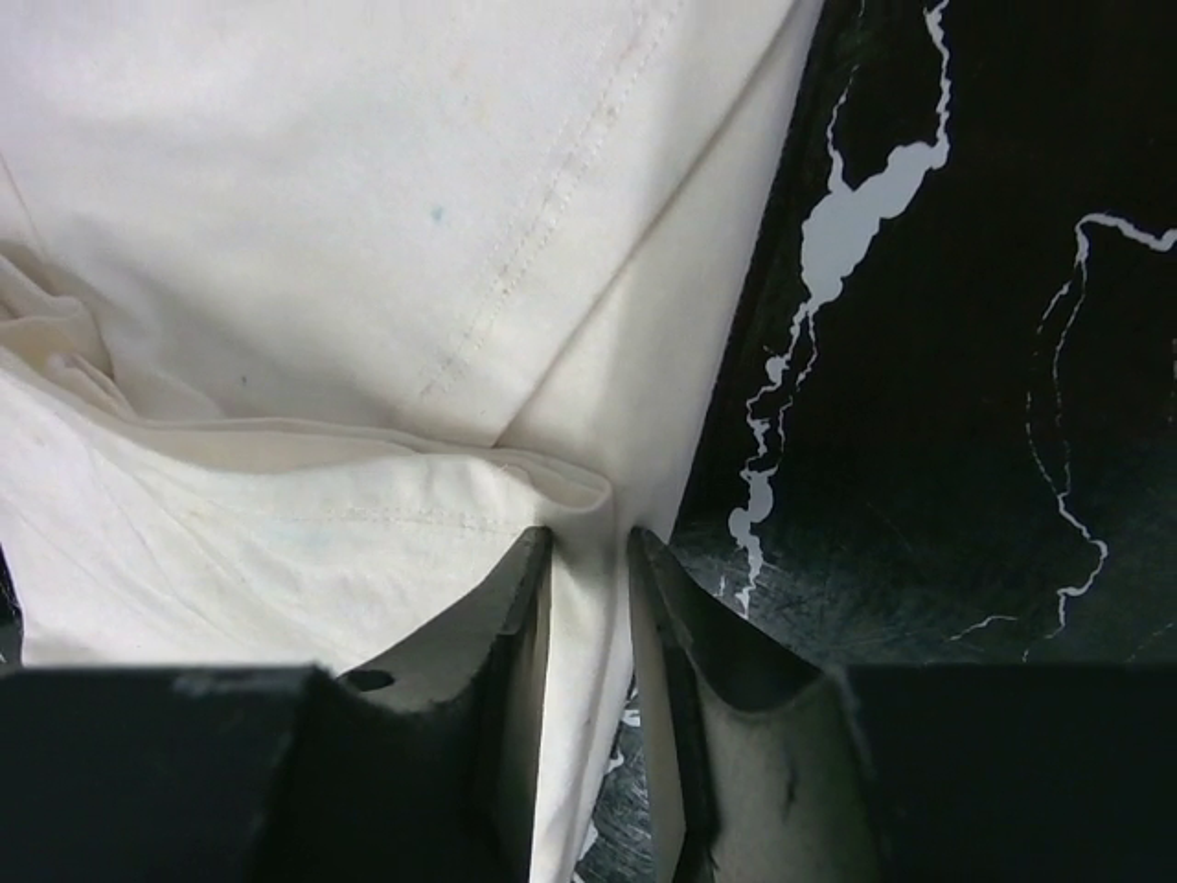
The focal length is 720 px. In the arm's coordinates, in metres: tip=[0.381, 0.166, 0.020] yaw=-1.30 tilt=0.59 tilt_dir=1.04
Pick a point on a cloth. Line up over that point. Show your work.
Cloth: at (370, 280)
Going straight down, the gripper lands at: (587, 543)
Error right in the image ~ -0.048 m
Error up in the image ~ 0.050 m
Image right, in the arm's axes = (cos(yaw), sin(yaw)) = (cos(-1.30), sin(-1.30)) = (0.267, -0.964)
Image up, in the arm's axes = (-sin(yaw), cos(yaw)) = (0.964, 0.267)
Move = error right * image right + error up * image up = -0.048 * (0.267, -0.964) + 0.050 * (0.964, 0.267) = (0.035, 0.060) m
New position = tip + move = (0.381, 0.166) + (0.035, 0.060) = (0.416, 0.226) m
Length of the move = sqrt(0.035**2 + 0.060**2) = 0.069 m
Lined up already (within 0.02 m)? 0.069 >= 0.02, so no
